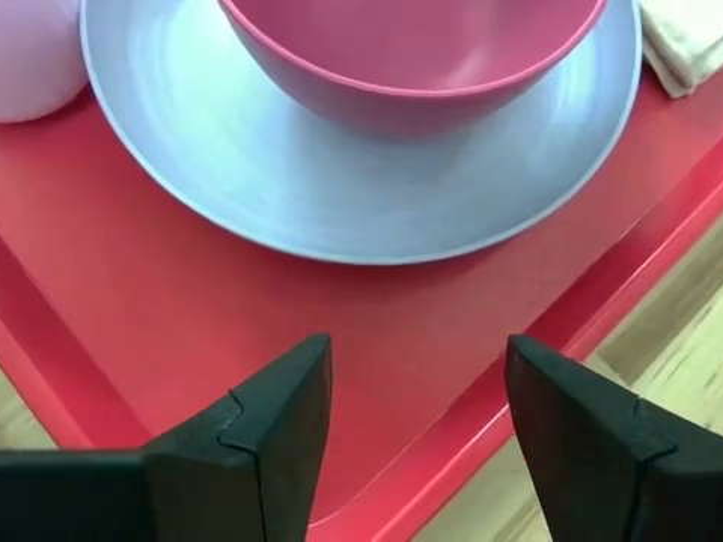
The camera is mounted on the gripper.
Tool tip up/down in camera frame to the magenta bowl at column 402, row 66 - Up.
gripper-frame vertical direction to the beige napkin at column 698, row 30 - Up.
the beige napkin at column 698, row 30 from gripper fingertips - 263 mm.
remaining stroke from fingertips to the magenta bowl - 156 mm.
